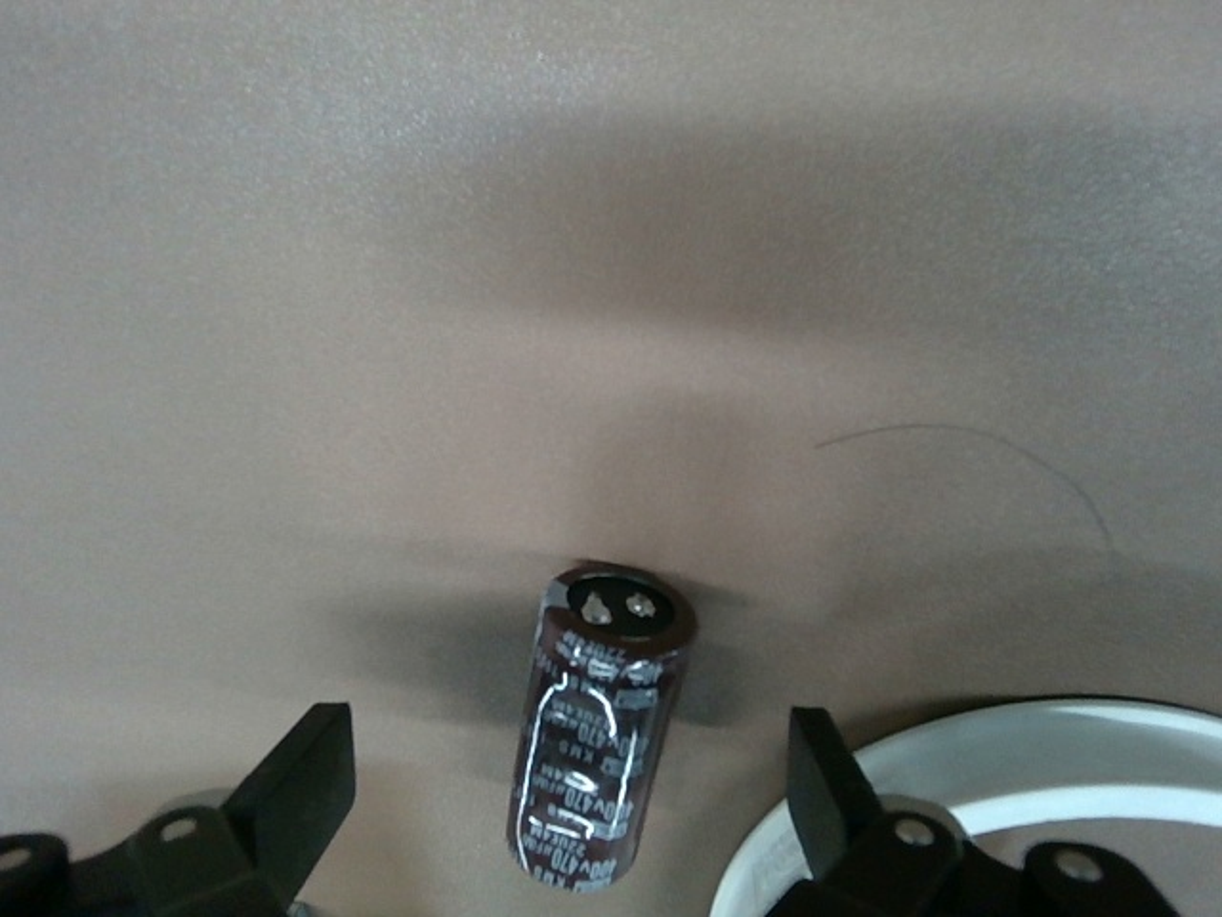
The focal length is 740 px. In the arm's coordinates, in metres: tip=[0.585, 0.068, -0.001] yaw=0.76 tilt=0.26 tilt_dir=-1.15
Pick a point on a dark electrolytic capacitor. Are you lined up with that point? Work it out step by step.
Dark electrolytic capacitor: at (613, 635)
Going straight down, the gripper lands at: (570, 746)
Gap right in the picture ~ 0.012 m
Gap up in the picture ~ 0.040 m
Picture right, in the arm's axes = (cos(yaw), sin(yaw)) = (cos(0.76), sin(0.76)) = (0.725, 0.689)
Picture up, in the arm's axes = (-sin(yaw), cos(yaw)) = (-0.689, 0.725)
Move = gap right * picture right + gap up * picture up = 0.012 * (0.725, 0.689) + 0.040 * (-0.689, 0.725) = (-0.019, 0.037) m
Goal = tip + move = (0.585, 0.068) + (-0.019, 0.037) = (0.566, 0.105) m
Length of the move = sqrt((-0.019)**2 + 0.037**2) = 0.042 m
Lined up (within 0.02 m)? 0.042 >= 0.02, so no
